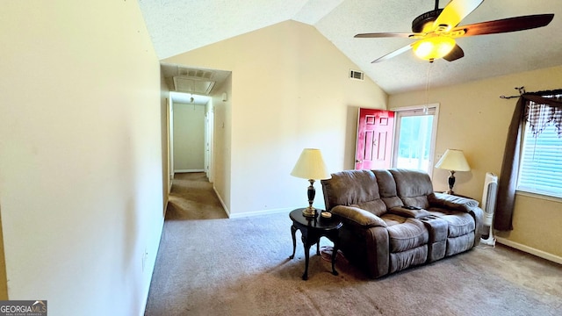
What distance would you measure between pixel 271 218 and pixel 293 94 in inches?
86.9

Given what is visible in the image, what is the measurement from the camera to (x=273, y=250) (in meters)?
2.88

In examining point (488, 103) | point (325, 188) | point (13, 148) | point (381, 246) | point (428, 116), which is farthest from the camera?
point (428, 116)

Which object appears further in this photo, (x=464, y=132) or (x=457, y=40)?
(x=464, y=132)

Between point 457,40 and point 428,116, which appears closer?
point 457,40

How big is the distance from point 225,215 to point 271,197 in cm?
85

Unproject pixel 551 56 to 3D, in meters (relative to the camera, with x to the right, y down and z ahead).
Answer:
(3.19, -1.19, 2.75)

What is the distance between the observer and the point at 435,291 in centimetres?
218

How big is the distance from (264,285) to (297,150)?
255 cm

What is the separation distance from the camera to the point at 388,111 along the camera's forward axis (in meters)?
4.97

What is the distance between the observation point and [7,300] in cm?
48

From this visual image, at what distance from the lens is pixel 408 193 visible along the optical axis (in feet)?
10.8

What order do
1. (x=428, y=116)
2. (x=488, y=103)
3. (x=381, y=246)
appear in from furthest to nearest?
(x=428, y=116) > (x=488, y=103) > (x=381, y=246)

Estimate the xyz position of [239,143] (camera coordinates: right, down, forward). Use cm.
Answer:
(-68, -24, 381)

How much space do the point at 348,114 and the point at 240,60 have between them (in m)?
2.38

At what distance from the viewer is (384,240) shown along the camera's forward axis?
229 centimetres

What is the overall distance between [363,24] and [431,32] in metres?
1.93

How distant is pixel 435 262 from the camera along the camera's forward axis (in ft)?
8.88

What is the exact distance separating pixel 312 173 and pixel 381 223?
89 cm

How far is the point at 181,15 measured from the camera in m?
2.12

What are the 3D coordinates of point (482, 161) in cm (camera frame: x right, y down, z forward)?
(305, 6, 354)

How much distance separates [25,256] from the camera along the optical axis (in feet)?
1.72

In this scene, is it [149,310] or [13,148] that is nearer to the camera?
[13,148]
